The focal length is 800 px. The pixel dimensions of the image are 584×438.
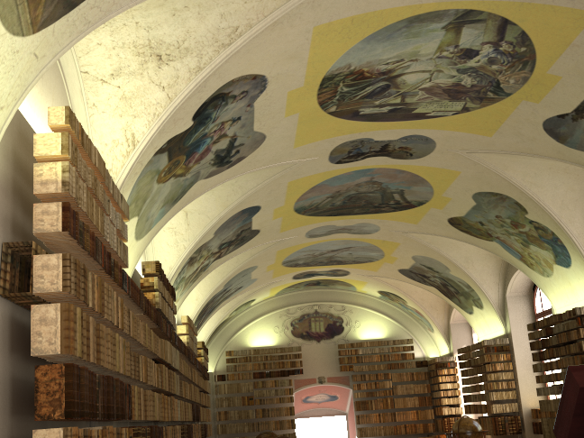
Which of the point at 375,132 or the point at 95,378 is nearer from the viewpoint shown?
the point at 95,378

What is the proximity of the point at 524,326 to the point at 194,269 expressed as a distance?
12.3 metres

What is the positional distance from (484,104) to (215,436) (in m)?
24.1

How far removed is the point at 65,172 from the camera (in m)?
7.52

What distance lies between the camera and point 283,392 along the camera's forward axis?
3521cm

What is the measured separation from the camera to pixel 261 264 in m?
28.1

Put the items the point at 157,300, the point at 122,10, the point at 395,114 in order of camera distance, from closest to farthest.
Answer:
the point at 122,10 → the point at 157,300 → the point at 395,114

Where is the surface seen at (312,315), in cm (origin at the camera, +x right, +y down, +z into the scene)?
(93, 447, 3697)

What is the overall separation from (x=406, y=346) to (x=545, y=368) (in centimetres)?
1450

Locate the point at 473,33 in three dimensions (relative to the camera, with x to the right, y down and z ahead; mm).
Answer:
(2917, -2978, 12905)

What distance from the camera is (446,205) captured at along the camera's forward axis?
72.9ft

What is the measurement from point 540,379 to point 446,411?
12.4 m

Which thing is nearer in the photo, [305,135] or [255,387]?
[305,135]

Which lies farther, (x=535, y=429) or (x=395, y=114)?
(x=535, y=429)

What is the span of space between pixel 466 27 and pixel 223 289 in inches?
674

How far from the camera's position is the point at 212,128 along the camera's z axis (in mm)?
13278

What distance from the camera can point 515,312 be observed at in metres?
27.4

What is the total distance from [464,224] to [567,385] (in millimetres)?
16504

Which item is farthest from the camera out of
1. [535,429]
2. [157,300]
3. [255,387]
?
[255,387]

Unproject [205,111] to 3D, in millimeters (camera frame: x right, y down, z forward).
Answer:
(-1344, -1680, 12424)

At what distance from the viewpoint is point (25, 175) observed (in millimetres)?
8430

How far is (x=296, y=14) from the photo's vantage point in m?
11.1

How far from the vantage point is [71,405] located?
7.01 m
